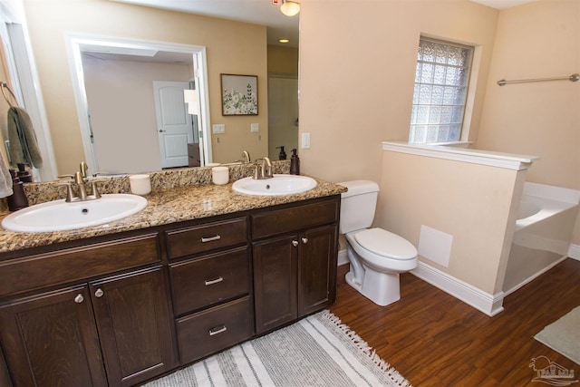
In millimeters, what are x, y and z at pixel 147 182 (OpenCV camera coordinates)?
(-787, -60, 1637)

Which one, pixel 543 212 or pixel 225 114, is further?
pixel 543 212

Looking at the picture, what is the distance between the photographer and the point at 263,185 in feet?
6.32

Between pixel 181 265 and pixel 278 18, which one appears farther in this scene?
pixel 278 18

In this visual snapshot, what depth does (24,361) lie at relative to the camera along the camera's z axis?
117cm

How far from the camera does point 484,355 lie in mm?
1671

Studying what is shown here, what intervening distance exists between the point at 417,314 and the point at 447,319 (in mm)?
184

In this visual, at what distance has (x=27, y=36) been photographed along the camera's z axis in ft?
4.56

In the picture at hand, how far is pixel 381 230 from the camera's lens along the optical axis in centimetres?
229

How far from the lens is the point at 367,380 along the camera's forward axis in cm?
152

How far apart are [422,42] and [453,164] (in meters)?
1.33

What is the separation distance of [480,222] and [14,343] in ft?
8.23

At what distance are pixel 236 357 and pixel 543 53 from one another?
3563 mm

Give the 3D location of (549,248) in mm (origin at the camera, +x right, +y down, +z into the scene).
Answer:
(2145, 457, 2453)

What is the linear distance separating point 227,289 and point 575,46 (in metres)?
3.39

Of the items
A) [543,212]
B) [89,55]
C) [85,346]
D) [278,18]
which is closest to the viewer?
[85,346]

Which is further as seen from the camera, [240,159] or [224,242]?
[240,159]

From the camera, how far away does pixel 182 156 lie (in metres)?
1.82

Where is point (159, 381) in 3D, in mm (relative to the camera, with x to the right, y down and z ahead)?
(-665, 953, 1508)

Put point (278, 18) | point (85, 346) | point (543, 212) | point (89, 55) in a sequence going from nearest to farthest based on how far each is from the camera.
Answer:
point (85, 346)
point (89, 55)
point (278, 18)
point (543, 212)

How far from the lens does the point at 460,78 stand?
3.09 meters

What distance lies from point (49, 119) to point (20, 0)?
0.53 m

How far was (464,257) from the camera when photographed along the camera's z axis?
6.95 ft
